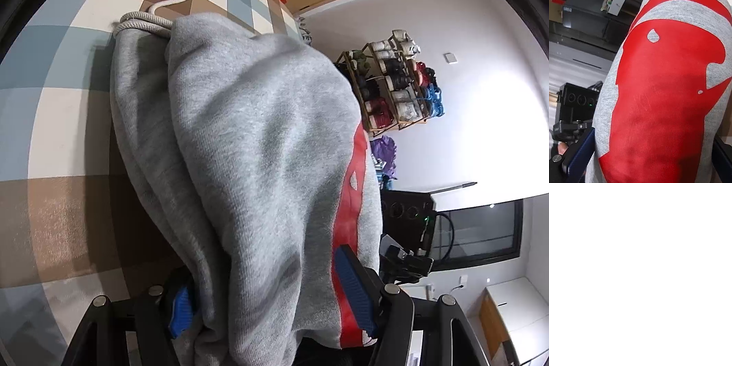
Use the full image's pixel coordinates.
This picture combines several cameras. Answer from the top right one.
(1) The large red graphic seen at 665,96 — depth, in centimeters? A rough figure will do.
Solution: approx. 8cm
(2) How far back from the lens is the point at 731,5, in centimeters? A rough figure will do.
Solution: approx. 14cm
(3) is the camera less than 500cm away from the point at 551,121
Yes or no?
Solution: yes
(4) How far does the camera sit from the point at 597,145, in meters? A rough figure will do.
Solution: approx. 0.09m
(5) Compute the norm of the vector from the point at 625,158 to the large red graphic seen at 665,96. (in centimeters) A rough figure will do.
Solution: approx. 4cm
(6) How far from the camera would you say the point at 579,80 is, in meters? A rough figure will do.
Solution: approx. 2.96m
